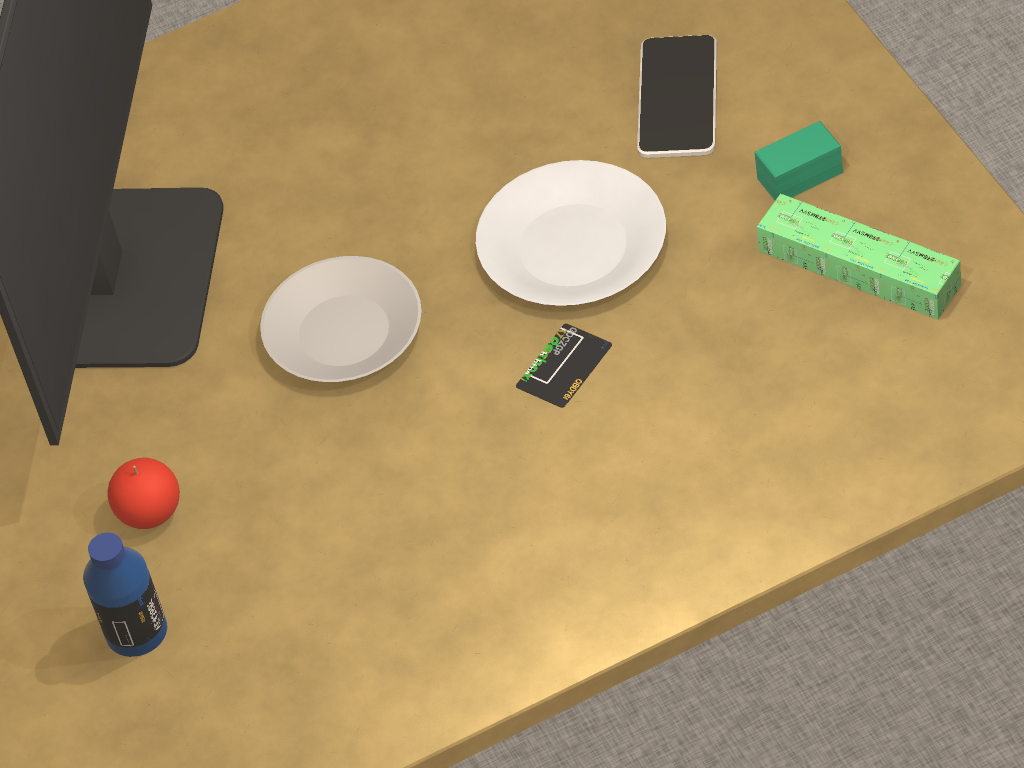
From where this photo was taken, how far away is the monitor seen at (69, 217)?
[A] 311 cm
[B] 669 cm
A
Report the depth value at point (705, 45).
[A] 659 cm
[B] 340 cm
B
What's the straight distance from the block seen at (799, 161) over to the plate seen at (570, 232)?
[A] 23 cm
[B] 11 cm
A
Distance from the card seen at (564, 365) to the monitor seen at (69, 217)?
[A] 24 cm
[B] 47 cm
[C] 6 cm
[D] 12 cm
B
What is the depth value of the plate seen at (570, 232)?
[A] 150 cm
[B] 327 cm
B
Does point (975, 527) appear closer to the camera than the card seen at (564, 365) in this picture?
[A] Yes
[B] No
B
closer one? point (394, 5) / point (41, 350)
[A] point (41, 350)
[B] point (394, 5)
A
